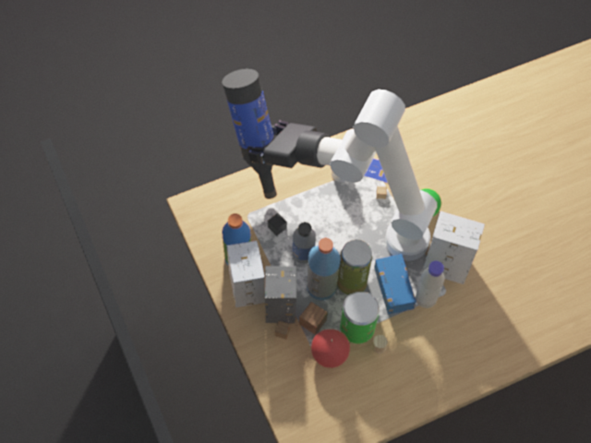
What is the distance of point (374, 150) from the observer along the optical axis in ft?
6.012

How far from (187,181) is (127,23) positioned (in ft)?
2.184

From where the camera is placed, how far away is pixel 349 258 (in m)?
1.907

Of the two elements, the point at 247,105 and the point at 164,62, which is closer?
the point at 247,105

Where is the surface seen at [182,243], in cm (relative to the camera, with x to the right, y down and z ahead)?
(-33.4, 6.4, 278.1)

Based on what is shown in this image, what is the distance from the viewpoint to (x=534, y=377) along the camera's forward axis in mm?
2601

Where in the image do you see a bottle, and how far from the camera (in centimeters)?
[303,242], 198.5 centimeters

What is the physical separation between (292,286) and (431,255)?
1.024 ft

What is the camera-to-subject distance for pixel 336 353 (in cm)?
189.1

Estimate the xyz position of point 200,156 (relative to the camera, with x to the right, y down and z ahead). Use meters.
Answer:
(-0.295, -0.203, 2.929)

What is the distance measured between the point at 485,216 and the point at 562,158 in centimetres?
25.4

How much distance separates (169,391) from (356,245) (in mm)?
894

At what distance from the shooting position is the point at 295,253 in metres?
2.039

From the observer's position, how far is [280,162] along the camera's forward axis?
1934 mm

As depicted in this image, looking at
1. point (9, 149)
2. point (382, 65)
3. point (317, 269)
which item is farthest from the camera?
point (382, 65)

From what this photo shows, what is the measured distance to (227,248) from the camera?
76.18 inches

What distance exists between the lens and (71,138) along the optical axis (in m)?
2.952

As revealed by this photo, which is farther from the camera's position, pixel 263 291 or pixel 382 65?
pixel 382 65
